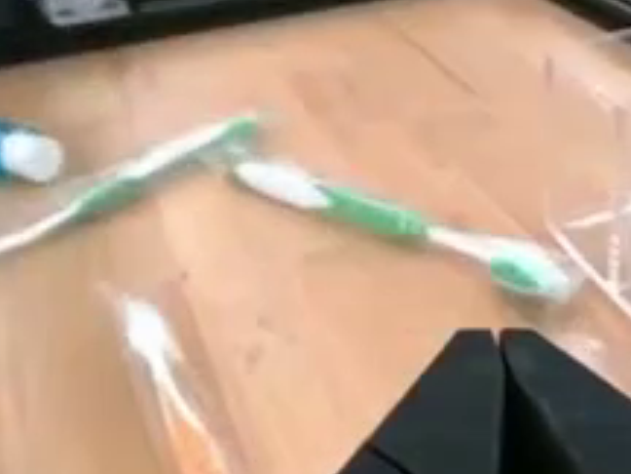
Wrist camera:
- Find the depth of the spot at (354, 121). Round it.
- Approx. 51 centimeters.
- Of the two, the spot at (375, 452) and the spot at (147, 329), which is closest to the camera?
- The spot at (375, 452).
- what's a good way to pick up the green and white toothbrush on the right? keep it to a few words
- grip it mid-handle, across its width
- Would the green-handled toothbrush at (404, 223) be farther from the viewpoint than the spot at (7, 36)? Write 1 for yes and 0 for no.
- 0
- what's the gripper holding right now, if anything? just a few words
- nothing, it's empty
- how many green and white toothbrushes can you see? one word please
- two
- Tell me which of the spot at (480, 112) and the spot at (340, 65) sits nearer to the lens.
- The spot at (480, 112).
